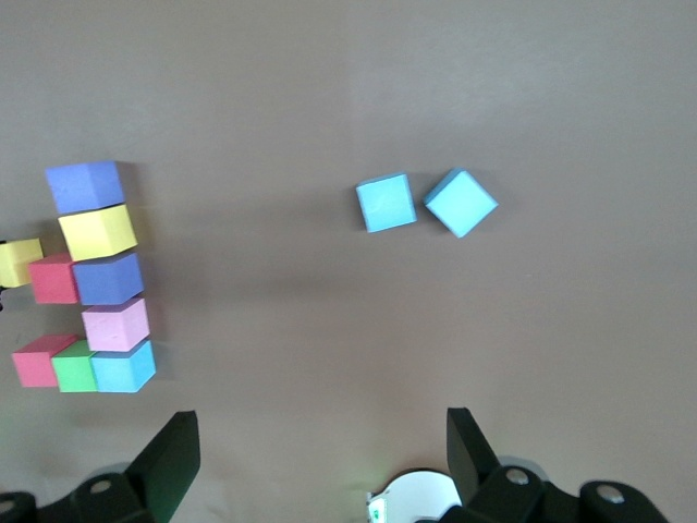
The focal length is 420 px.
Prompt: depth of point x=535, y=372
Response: 0.630 m

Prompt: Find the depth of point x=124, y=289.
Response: 0.601 m

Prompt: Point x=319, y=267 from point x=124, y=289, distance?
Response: 0.281 m

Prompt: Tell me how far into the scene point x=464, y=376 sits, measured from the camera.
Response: 0.643 m

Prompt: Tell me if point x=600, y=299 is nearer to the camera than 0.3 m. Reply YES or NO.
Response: NO

